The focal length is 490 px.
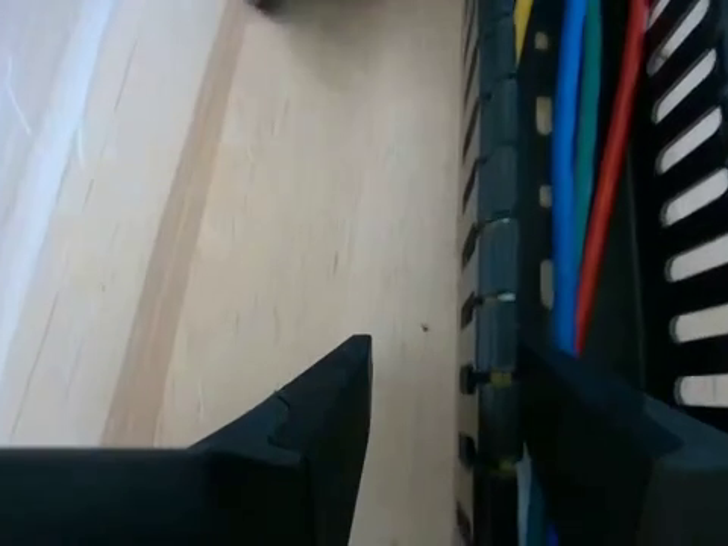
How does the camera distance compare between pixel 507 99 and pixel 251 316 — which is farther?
pixel 251 316

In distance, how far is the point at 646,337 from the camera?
4.89 inches

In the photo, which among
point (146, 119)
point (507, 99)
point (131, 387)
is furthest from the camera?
point (146, 119)

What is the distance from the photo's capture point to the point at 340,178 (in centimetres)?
14.2

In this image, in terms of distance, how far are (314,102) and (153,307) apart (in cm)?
7.5

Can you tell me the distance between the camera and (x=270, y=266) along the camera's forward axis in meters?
0.137

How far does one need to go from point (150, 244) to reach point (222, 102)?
1.89 inches

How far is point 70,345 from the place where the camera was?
13.4cm

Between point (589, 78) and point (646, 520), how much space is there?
12.1 cm

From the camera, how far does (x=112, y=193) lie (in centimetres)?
14.5

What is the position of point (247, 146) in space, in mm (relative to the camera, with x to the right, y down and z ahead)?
(-34, -37, 146)

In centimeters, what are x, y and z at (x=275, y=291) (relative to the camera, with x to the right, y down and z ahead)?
(-2.4, 0.5, 13.5)

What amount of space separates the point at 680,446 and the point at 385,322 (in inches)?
3.19

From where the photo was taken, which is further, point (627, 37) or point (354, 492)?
point (627, 37)

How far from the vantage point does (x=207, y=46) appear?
0.513 feet

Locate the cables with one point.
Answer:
(566,184)

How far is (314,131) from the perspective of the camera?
5.78 inches

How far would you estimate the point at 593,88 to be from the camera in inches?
5.33
